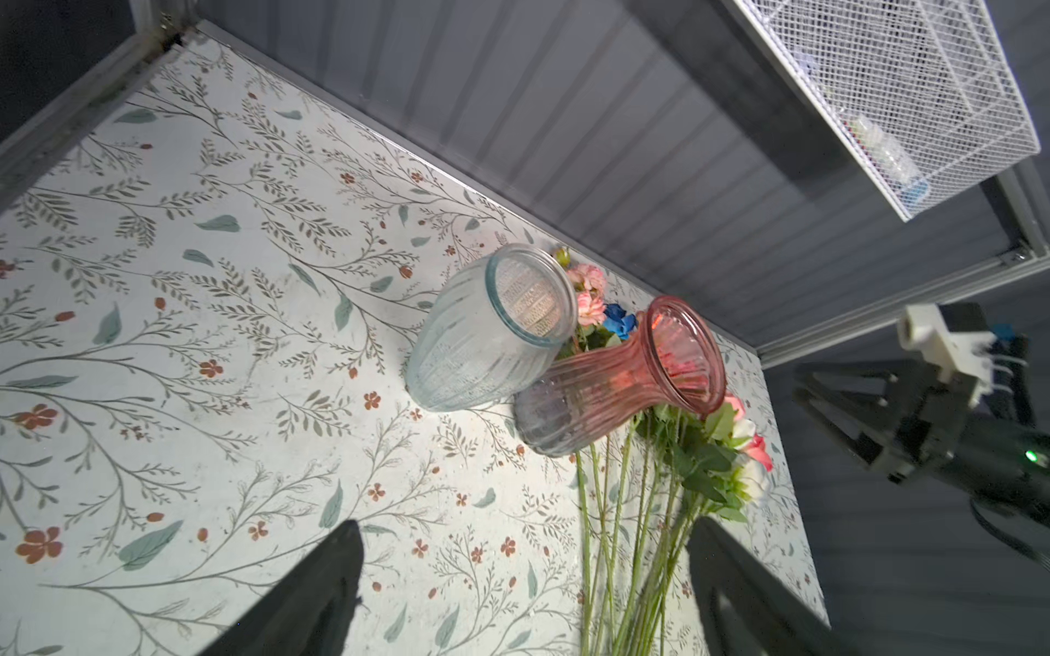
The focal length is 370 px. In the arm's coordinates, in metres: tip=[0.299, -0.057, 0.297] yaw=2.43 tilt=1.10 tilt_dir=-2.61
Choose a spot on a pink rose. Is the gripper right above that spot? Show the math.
Pink rose: pixel (592, 306)
Going straight down, the gripper lands at: (337, 560)
Error right in the picture ~ 0.246 m
Error up in the picture ~ 0.278 m
Picture right, in the arm's axes = (cos(yaw), sin(yaw)) = (cos(2.43), sin(2.43)) = (-0.757, 0.653)
Picture up, in the arm's axes = (-sin(yaw), cos(yaw)) = (-0.653, -0.757)
Move = error right * picture right + error up * picture up = 0.246 * (-0.757, 0.653) + 0.278 * (-0.653, -0.757) = (-0.368, -0.050) m
Target = tip + move = (0.299, -0.057) + (-0.368, -0.050) = (-0.069, -0.107) m
Length of the move = sqrt((-0.368)**2 + (-0.050)**2) = 0.371 m
Lined up (within 0.02 m)? 0.371 >= 0.02, so no
